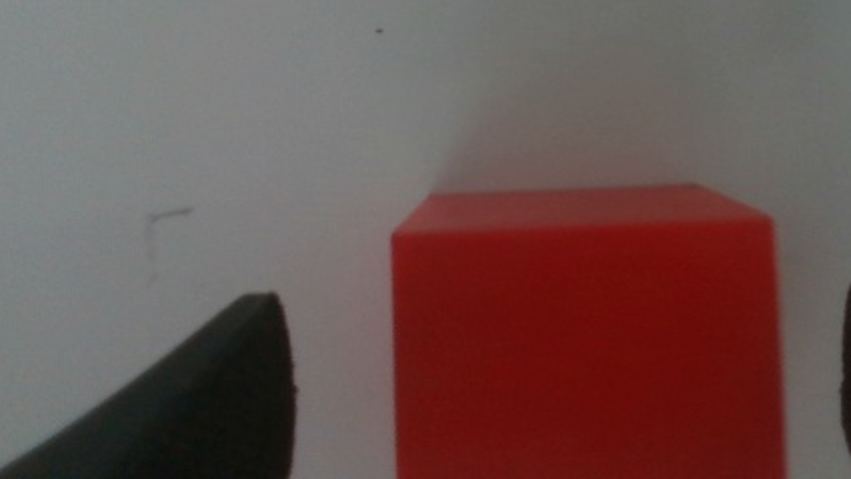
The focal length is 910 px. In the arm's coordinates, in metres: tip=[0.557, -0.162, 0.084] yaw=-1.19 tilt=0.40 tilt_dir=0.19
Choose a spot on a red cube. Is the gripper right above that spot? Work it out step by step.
Red cube: at (587, 329)
Going straight down, the gripper lands at: (557, 312)
Error right in the picture ≈ 0.005 m
Error up in the picture ≈ -0.003 m
Picture right, in the arm's axes = (cos(yaw), sin(yaw)) = (cos(-1.19), sin(-1.19)) = (0.372, -0.928)
Picture up, in the arm's axes = (-sin(yaw), cos(yaw)) = (0.928, 0.372)
Move = error right × picture right + error up × picture up = 0.005 × (0.372, -0.928) + (-0.003) × (0.928, 0.372) = (-0.001, -0.006) m
New position = tip + move = (0.557, -0.162) + (-0.001, -0.006) = (0.556, -0.168) m
Length of the move = √((-0.001)² + (-0.006)²) = 0.006 m
Lined up (within 0.02 m)? 0.006 < 0.02, so yes
